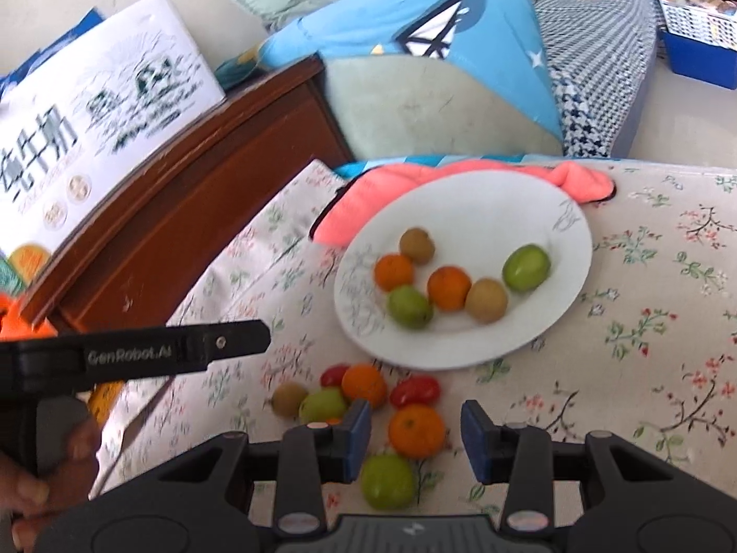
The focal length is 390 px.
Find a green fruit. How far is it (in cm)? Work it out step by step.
Position in the image: (526, 268)
Edge pixels: (511, 254), (541, 283)
Span in pixels = √((541 - 511)² + (283 - 254)²) = 42 px
Real span ≈ 2.8 cm
Depth = focal length × real span / span in pixels = 390 × 2.8 / 42 = 26.0 cm
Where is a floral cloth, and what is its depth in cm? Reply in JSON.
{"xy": [689, 346], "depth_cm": 19.4}
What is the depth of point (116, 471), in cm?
29.1
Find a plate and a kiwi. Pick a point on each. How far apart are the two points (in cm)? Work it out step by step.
Plate: at (477, 216), depth ≈ 32.3 cm
Kiwi: at (486, 303), depth ≈ 24.2 cm
Difference across the image ≈ 7.8 cm
Depth difference = 32.3 - 24.2 = 8.1 cm
Straight-line distance = √(difference across the image² + depth difference²) = √(7.8² + 8.1²) = 11.2 cm
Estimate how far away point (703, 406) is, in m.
0.169
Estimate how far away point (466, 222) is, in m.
0.324
